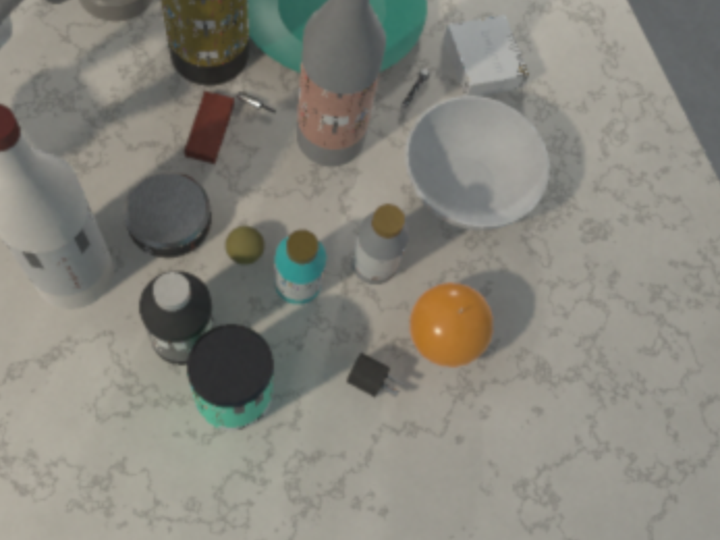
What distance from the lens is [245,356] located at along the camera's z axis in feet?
2.564

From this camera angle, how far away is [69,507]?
2.721ft

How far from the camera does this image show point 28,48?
0.989m

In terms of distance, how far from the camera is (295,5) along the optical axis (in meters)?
1.042

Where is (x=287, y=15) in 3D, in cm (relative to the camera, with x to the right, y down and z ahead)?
(-8.5, -29.6, 103.5)

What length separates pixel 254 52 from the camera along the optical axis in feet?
3.338

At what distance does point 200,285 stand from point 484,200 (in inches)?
13.30

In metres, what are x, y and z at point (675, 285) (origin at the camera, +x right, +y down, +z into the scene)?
(0.344, 0.017, 0.969)

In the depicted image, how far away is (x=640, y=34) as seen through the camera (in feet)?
3.557

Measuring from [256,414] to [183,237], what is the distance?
19.2 cm

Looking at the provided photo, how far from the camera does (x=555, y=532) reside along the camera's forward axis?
0.864 m

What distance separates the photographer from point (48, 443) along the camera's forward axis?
0.847 m

